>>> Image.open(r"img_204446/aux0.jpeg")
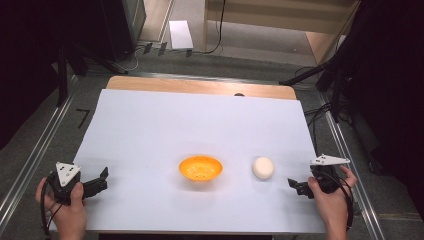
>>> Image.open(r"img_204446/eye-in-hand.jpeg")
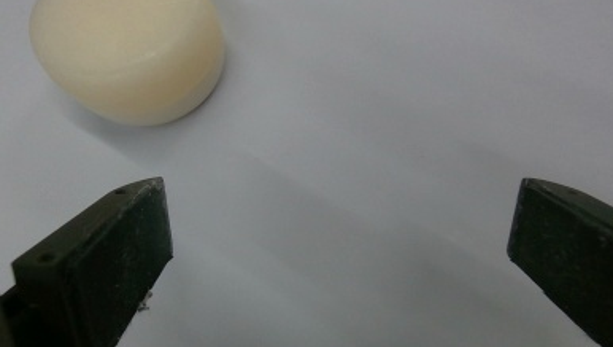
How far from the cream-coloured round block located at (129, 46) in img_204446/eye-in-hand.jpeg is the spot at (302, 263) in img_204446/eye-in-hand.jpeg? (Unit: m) About 0.093 m.
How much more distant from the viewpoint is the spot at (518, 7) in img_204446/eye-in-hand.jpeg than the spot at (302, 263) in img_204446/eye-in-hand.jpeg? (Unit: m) About 0.031 m.
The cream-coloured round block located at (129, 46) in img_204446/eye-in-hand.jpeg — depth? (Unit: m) About 0.112 m.
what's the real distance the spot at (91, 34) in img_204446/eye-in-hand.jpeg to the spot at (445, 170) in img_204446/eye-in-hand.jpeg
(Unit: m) About 0.134 m.
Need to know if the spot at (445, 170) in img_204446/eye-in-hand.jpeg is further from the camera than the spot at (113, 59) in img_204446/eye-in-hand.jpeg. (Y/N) Y.
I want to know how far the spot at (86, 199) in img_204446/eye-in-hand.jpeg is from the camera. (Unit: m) About 0.135 m.
